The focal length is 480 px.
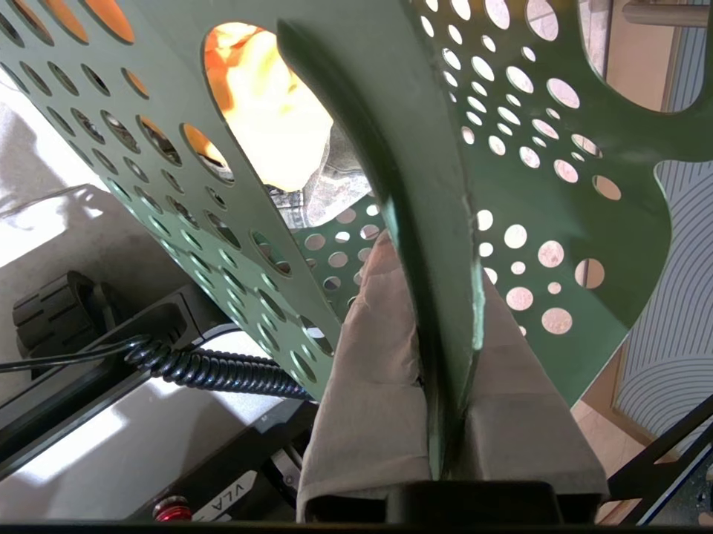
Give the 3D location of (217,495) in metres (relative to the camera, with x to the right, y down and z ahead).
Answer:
(-0.117, 0.193, 0.404)

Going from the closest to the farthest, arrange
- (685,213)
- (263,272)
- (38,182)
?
(263,272), (38,182), (685,213)

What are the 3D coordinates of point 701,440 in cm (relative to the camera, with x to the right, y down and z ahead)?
(27.2, 13.7, 35.8)

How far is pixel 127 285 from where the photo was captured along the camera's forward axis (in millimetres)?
529

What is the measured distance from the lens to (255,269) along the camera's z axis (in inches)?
7.32

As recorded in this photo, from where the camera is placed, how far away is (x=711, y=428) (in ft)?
1.19

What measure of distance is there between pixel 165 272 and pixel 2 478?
0.28m

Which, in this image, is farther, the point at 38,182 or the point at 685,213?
the point at 685,213

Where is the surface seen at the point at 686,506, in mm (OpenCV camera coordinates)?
(249, 181, 342)

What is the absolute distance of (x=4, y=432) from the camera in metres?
0.31

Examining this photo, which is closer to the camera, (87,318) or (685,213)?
(87,318)

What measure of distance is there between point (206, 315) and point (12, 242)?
0.29m

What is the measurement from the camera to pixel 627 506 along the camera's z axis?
0.35 meters

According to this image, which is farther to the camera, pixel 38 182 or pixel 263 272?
pixel 38 182

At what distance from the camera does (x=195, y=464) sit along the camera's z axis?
1.207ft

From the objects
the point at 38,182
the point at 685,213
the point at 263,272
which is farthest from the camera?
the point at 685,213

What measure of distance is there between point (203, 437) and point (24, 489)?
10.9 cm

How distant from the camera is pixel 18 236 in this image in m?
0.49

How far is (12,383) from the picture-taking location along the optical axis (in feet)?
1.62

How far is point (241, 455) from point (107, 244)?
277 millimetres

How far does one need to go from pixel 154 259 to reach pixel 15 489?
0.28m

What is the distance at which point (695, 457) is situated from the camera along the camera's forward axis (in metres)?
0.35
